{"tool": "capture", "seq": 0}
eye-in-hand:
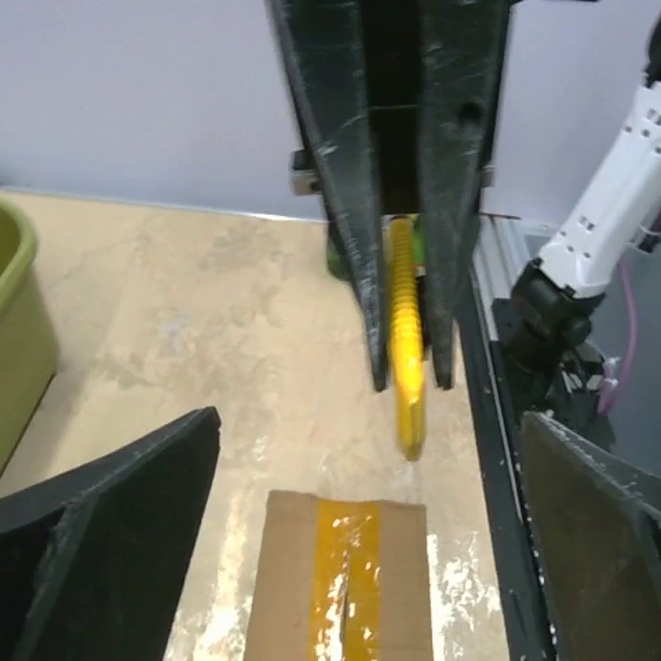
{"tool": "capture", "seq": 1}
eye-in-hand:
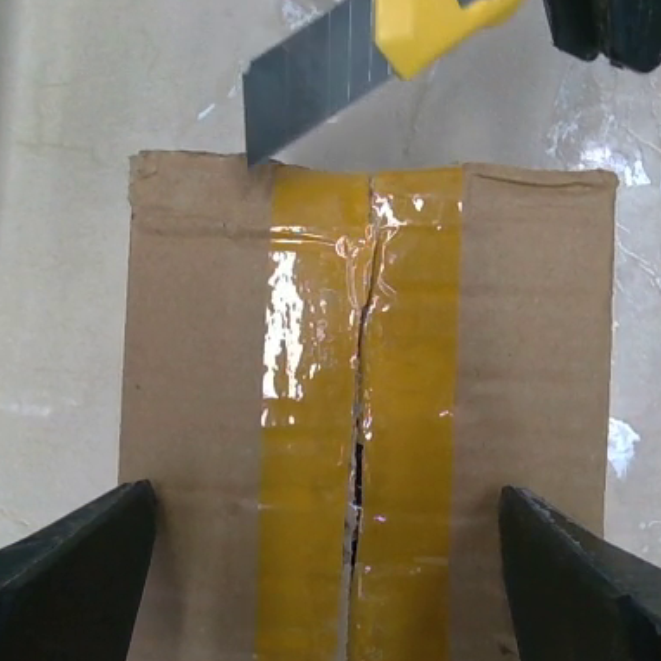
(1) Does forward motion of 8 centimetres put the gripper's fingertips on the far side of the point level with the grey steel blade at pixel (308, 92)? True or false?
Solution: True.
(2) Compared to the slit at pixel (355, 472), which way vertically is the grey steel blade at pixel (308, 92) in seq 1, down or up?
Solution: up
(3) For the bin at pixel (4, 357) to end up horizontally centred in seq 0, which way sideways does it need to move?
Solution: right
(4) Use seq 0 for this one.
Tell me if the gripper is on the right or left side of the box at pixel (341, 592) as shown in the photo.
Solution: right
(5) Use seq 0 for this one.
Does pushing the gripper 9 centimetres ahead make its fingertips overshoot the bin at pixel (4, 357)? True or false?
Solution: False.
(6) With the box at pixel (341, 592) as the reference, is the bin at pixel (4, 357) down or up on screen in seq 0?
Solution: up
